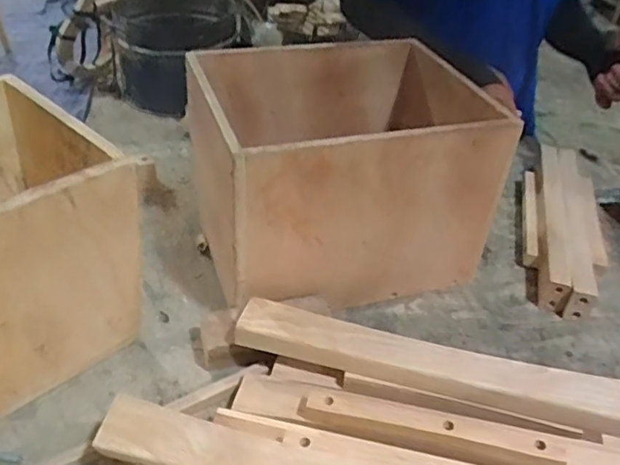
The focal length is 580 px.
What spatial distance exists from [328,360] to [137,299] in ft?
0.717

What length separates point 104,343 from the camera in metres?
0.621

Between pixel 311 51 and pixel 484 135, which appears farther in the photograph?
pixel 311 51

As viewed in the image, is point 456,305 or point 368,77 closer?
point 456,305

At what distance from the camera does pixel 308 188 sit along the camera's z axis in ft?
1.887

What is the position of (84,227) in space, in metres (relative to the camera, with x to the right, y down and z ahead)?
(-0.200, -0.004, 0.511)

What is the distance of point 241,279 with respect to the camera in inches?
24.74

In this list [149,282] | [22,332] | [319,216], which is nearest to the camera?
[22,332]

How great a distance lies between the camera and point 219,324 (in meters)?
0.625

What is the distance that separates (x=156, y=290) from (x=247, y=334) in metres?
0.189

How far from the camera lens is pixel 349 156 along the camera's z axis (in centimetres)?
55.9

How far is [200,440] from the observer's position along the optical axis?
468 mm

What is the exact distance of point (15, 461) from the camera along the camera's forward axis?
1.738ft

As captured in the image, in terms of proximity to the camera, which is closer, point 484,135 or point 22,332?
point 22,332

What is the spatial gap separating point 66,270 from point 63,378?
14.2cm

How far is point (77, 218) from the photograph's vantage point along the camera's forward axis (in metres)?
0.501

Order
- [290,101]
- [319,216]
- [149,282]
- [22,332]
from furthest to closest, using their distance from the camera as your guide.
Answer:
[290,101]
[149,282]
[319,216]
[22,332]

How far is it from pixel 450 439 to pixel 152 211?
21.55 inches

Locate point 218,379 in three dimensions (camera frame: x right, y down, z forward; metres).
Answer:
(-0.098, 0.157, 0.614)

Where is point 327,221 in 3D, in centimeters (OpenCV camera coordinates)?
(1.8, -1.2, 61.6)

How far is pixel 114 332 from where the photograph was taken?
2.047 ft

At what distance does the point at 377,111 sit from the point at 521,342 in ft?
1.364

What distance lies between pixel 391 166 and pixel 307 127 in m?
0.295
